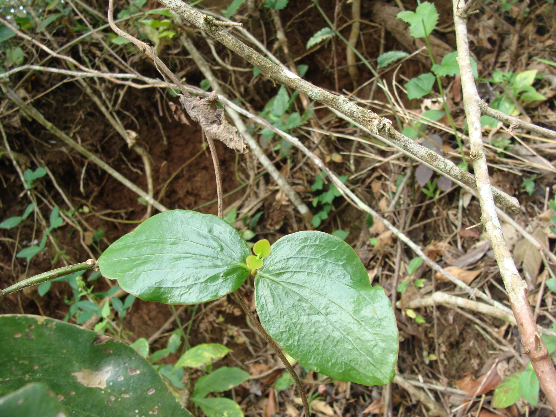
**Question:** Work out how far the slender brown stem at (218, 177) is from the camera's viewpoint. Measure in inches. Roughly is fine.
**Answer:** 10 in.

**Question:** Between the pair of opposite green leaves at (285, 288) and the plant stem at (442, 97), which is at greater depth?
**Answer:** The plant stem.

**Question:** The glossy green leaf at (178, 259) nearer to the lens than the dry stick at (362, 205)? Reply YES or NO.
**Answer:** YES.

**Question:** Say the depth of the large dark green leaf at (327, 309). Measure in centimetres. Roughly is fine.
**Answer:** 21 cm.

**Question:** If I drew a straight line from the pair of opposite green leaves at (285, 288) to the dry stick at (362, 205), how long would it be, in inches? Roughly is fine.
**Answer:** 7 in.

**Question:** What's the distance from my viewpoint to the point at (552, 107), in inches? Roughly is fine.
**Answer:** 16 in.

